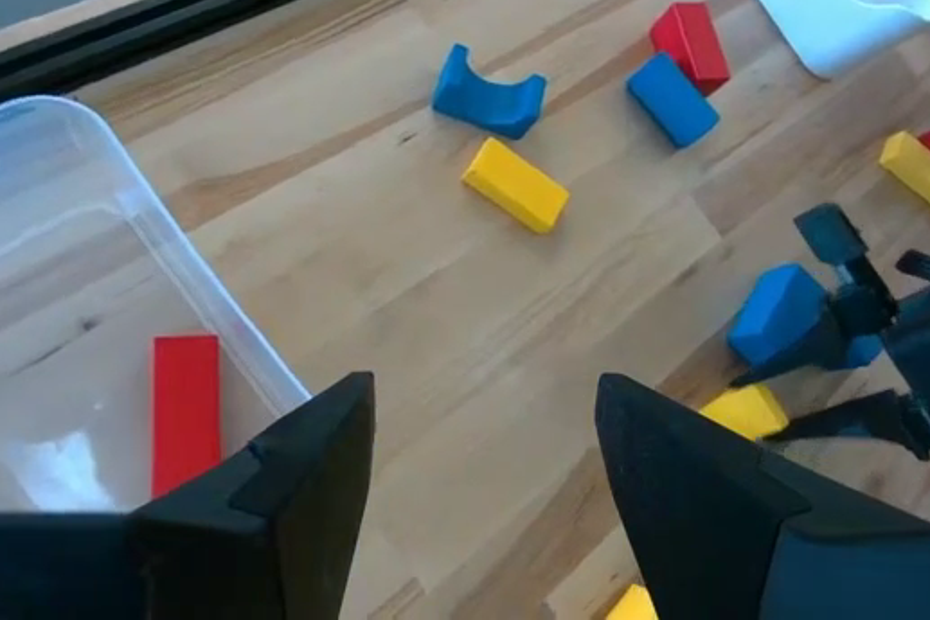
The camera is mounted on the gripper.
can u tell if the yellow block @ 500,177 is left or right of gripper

right

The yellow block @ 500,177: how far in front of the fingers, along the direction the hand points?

0.256 m

